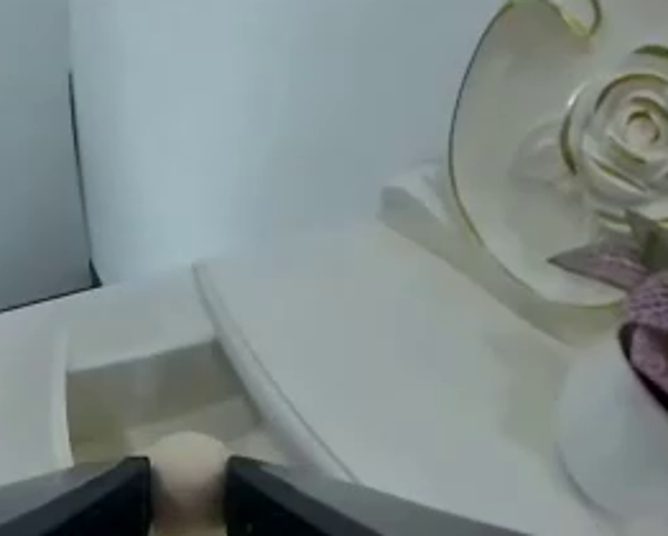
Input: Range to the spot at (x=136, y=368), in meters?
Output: about 0.154 meters
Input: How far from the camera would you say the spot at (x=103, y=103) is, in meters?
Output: about 0.691 meters
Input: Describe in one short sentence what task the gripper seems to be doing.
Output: The gripper seems to be holding a pale, rounded object over an open compartment, either picking it up or putting it down.
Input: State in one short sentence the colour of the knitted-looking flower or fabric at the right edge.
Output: It is a dusty purple or mauve.
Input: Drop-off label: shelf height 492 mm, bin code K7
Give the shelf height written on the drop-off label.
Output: 492 mm
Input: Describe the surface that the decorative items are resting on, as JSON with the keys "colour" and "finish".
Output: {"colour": "white", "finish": "smooth"}
